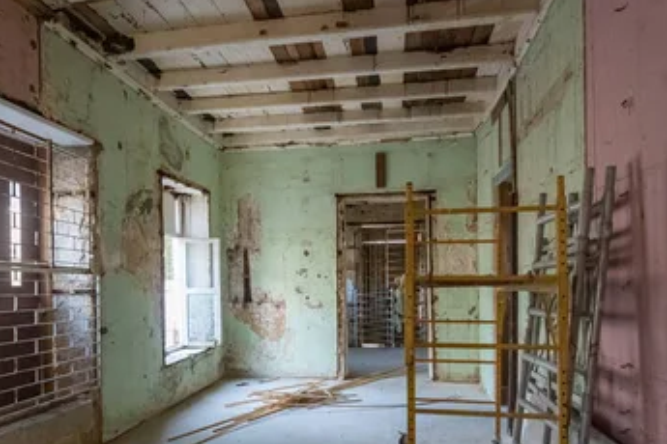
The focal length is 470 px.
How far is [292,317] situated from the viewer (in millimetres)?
5906

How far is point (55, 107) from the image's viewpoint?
305 centimetres

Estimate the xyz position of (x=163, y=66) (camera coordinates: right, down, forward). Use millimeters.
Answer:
(-1479, -1300, 4151)

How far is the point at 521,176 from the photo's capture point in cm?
390

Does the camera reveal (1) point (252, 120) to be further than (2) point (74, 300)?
Yes

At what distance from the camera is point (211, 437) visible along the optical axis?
343 centimetres

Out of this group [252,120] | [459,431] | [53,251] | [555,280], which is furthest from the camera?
[252,120]

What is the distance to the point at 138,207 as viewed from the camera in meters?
3.98

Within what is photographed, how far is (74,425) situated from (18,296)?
0.96 metres

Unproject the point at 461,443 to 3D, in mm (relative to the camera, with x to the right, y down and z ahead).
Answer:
(939, 1663, 3427)

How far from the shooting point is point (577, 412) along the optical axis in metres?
2.22

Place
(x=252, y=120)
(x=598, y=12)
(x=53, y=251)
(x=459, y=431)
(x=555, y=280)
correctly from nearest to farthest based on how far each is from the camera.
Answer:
1. (x=555, y=280)
2. (x=598, y=12)
3. (x=53, y=251)
4. (x=459, y=431)
5. (x=252, y=120)

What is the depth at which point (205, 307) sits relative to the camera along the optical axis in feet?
18.3

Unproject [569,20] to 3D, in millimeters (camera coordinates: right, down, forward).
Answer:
(1247, -1054, 2855)

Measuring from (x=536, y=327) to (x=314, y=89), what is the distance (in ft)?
10.0

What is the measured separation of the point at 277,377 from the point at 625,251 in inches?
179

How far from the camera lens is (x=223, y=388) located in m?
5.15

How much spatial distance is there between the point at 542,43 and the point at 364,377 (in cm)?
411

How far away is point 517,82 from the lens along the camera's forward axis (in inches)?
160

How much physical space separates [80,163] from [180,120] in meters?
1.69

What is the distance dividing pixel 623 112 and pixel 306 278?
427 centimetres

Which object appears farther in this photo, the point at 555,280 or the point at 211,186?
the point at 211,186

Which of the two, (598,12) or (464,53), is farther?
(464,53)
